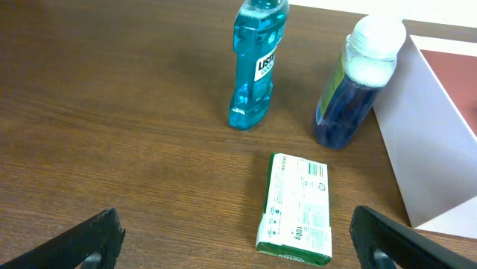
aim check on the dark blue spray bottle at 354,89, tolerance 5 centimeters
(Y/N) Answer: N.
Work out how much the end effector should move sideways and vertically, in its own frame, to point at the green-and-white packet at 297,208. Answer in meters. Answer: It's 0.049 meters right and 0.073 meters down.
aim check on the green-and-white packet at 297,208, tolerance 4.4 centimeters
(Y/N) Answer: N.
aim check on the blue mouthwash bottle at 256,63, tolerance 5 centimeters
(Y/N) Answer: Y.
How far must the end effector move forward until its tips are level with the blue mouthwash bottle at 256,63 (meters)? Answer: The blue mouthwash bottle at 256,63: 0.157 meters.
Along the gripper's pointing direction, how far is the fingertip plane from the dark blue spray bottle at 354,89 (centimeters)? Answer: 14.4 centimeters or so.
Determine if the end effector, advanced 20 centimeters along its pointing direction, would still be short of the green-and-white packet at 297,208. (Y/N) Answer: N.
